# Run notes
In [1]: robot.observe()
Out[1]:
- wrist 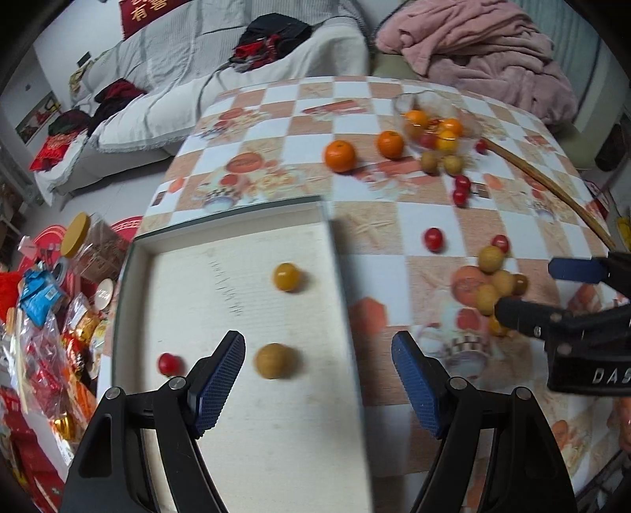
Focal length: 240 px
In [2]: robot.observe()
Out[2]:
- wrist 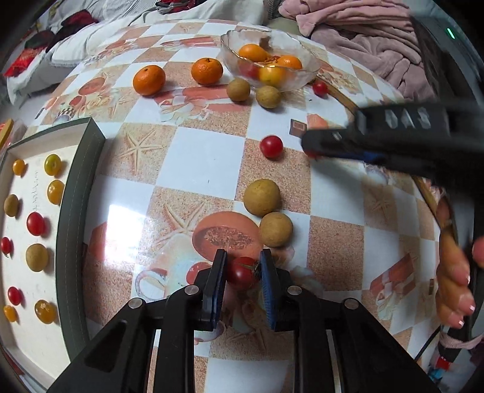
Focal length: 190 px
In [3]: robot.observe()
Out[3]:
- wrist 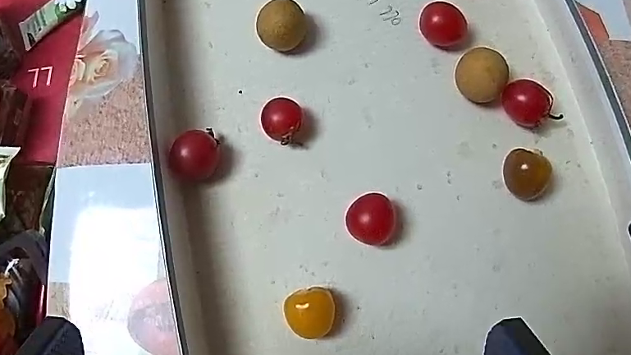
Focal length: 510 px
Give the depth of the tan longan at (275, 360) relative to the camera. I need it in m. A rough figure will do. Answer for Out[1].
0.16 metres
